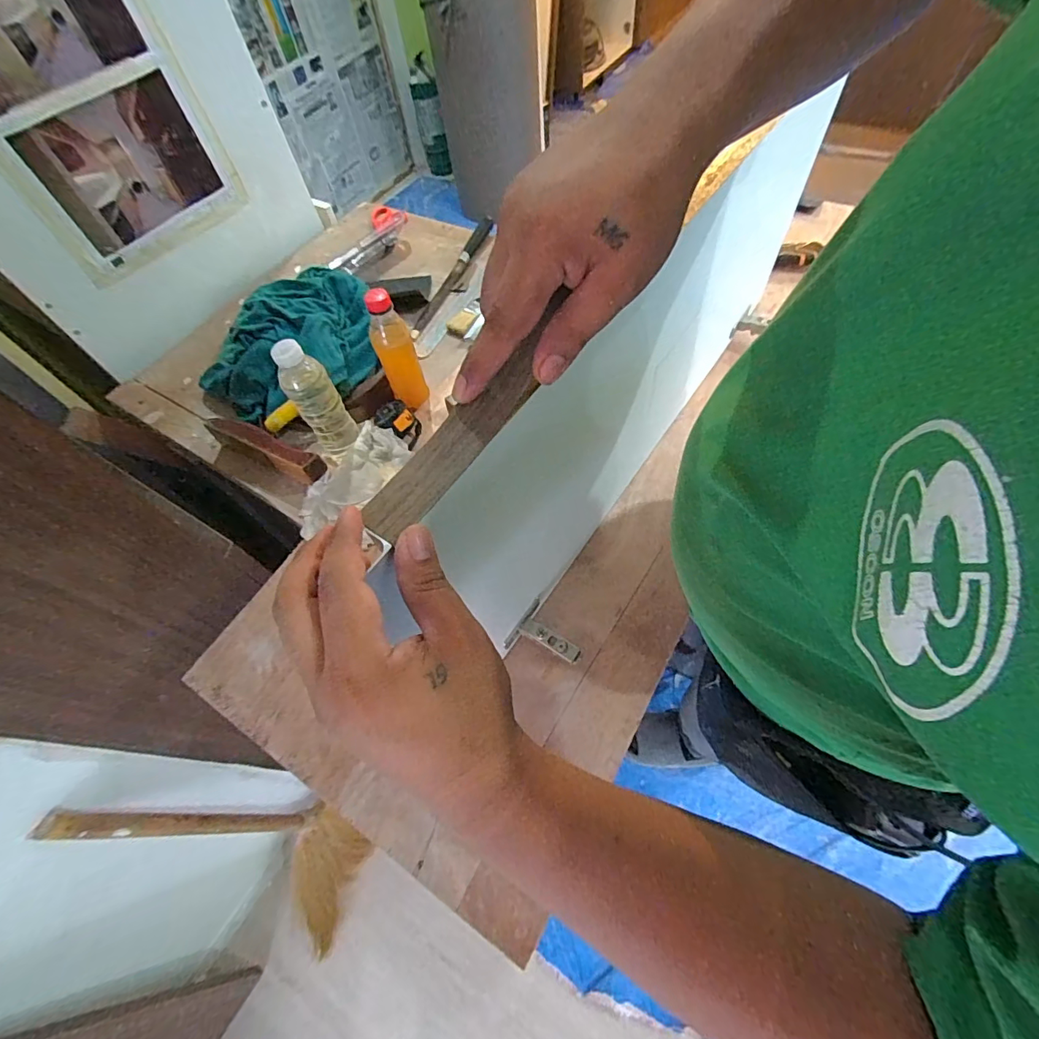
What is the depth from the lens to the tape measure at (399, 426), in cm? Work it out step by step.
Edges: (379, 408), (419, 437)
True size across the line of sight ≈ 7.0 cm
Size in pixels = √((419 - 379)² + (437 - 408)²) = 49 px
Focal length ≈ 480 px
Distance = focal length · true size / size in pixels = 480 · 7.0 / 49 = 68.6 cm
